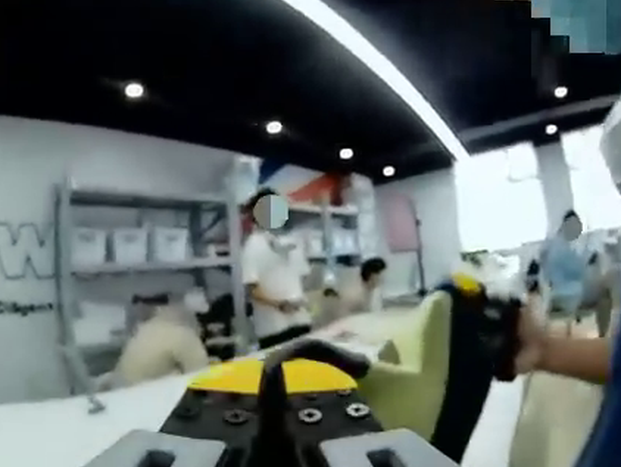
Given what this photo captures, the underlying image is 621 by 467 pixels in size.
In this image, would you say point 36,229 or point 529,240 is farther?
point 529,240

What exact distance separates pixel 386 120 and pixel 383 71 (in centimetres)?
228.0

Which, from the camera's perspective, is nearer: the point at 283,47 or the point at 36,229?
the point at 36,229

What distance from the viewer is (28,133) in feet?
5.881

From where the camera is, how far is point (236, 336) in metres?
2.525

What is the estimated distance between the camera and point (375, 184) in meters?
6.326

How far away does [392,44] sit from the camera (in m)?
2.687

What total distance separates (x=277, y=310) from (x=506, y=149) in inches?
214.64

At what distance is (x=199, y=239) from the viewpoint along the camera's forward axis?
3.247 metres

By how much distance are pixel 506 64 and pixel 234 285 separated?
4168mm

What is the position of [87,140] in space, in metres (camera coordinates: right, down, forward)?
(-2.074, -0.875, 2.301)

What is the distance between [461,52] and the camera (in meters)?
2.808

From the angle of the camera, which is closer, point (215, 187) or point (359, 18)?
point (359, 18)

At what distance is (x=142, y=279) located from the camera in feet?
8.578

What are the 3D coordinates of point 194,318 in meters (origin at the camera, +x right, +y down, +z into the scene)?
(-0.945, 0.724, 2.415)

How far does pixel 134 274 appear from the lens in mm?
2562

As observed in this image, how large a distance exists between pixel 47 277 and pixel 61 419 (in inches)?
75.43
